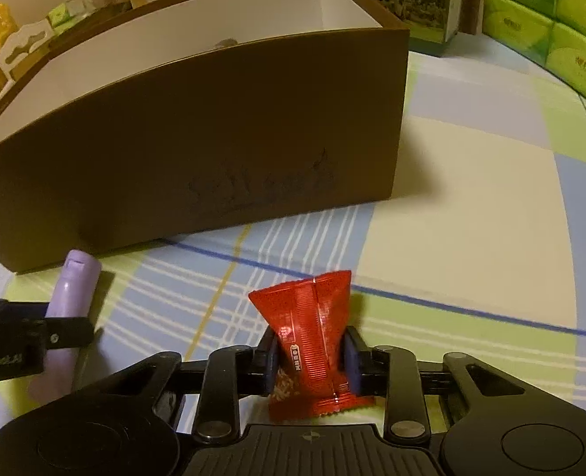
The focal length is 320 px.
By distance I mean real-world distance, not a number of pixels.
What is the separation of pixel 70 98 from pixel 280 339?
1.372 feet

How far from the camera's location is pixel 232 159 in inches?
6.70

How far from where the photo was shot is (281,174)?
0.18 m

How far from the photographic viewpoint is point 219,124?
151 mm

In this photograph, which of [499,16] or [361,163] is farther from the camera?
[499,16]

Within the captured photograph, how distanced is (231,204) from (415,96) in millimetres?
210

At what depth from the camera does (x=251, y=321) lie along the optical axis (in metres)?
0.18

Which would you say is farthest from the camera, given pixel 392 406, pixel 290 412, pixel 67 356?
pixel 67 356

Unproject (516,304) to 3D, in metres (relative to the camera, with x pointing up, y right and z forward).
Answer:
(-0.037, 0.128, 0.155)

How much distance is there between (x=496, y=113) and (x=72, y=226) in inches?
14.57

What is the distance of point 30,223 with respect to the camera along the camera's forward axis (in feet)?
0.59

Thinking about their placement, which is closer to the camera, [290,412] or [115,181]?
[290,412]

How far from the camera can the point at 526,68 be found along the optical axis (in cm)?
31.2

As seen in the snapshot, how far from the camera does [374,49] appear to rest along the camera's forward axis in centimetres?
12.5

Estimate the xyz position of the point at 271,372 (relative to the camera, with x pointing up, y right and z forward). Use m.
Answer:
(-0.043, -0.007, 0.100)

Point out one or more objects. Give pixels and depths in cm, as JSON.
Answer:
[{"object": "red snack packet", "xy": [311, 333], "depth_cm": 12.5}, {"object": "lilac tube", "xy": [73, 289], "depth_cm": 17.8}]

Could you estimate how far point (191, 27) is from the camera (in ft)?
0.98

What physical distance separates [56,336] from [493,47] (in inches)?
22.64
